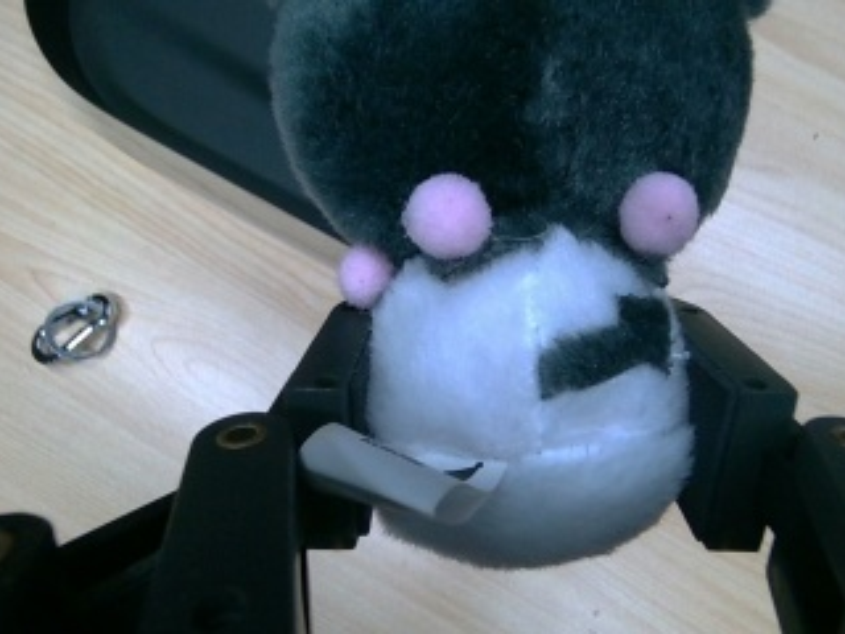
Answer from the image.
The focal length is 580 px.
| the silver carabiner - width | 1 inch |
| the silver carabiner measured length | 2 inches |
